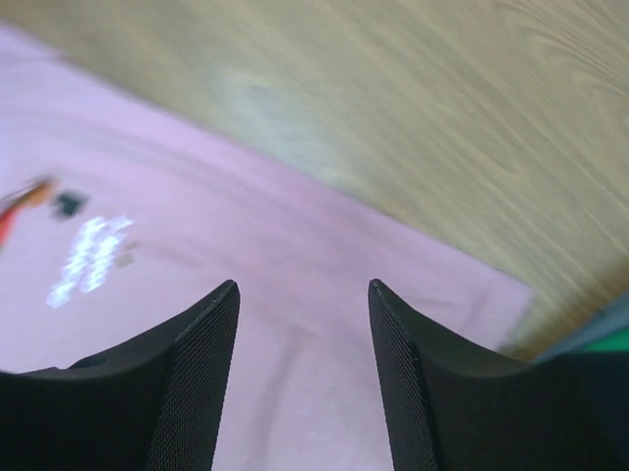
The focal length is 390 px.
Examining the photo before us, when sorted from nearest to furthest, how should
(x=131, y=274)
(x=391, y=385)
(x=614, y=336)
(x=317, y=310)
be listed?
(x=391, y=385)
(x=614, y=336)
(x=317, y=310)
(x=131, y=274)

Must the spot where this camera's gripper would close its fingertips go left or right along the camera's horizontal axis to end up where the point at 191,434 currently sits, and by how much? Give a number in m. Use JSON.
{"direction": "left", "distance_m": 0.025}

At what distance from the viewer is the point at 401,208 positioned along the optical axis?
283 mm

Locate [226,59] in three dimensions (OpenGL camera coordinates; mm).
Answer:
(-74, 146, -313)

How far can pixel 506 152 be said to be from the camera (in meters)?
0.271

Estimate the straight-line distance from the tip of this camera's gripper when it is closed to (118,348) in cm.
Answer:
7.4

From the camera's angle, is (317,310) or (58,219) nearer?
(317,310)

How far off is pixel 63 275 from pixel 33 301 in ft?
0.123

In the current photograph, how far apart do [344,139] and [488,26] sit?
13.2 centimetres

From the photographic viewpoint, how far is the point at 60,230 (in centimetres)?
33.0

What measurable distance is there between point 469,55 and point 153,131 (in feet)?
0.829

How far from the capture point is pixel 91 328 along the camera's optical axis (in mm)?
321

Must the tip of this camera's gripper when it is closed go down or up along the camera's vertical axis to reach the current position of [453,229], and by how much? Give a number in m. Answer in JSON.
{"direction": "up", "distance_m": 0.026}

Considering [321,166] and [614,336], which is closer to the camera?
[614,336]

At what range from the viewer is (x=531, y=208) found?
0.875ft

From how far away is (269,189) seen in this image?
11.82 inches

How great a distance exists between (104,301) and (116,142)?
5.27 inches

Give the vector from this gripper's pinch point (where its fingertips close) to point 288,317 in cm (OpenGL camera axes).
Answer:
(-1.6, -4.1, -14.2)

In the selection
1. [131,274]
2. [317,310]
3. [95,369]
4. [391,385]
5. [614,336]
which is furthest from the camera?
[131,274]

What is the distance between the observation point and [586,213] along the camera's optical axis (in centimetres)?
26.0

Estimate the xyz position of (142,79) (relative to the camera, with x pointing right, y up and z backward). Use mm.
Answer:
(-149, 134, -326)

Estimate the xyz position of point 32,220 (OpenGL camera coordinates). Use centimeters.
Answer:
(-25.0, 1.5, -33.6)

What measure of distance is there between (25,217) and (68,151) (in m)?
0.072

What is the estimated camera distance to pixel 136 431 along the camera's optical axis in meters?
0.067

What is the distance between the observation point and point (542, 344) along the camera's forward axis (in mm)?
261

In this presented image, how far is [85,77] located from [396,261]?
308 mm

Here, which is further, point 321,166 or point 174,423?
point 321,166
